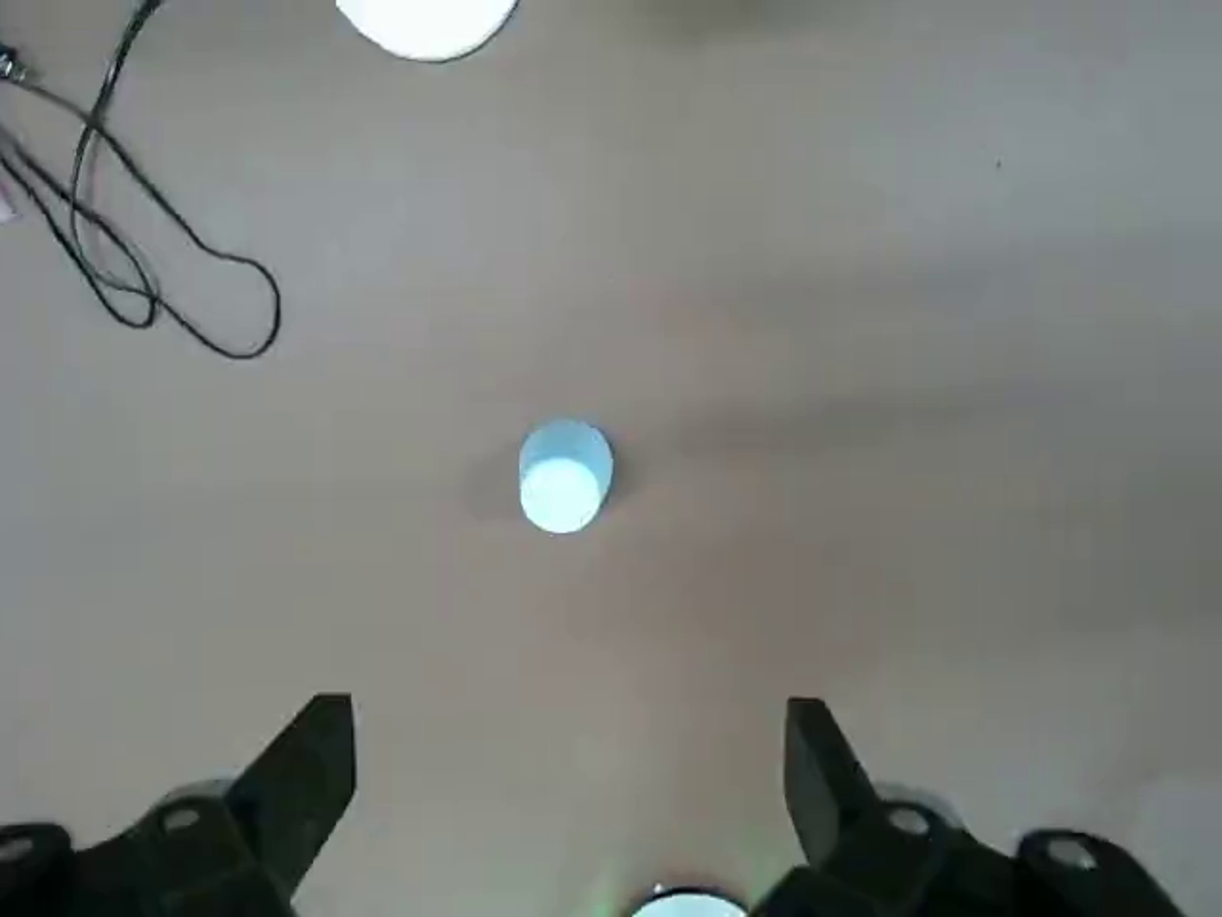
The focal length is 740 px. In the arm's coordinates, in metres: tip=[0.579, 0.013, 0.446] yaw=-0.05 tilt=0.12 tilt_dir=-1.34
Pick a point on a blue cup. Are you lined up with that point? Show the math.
Blue cup: at (564, 476)
Where the gripper would land: (594, 396)
Offset right in the image ≈ -0.021 m
Offset up in the image ≈ -0.044 m
Image right, in the arm's axes = (cos(yaw), sin(yaw)) = (cos(-0.05), sin(-0.05)) = (0.999, -0.050)
Image up, in the arm's axes = (-sin(yaw), cos(yaw)) = (0.050, 0.999)
Move = offset right × image right + offset up × image up = -0.021 × (0.999, -0.050) + (-0.044) × (0.050, 0.999) = (-0.023, -0.043) m
Goal = tip + move = (0.579, 0.013) + (-0.023, -0.043) = (0.556, -0.030) m
Distance to move = √((-0.023)² + (-0.043)²) = 0.049 m
Lined up (within 0.02 m)? 0.049 ≥ 0.02, so no
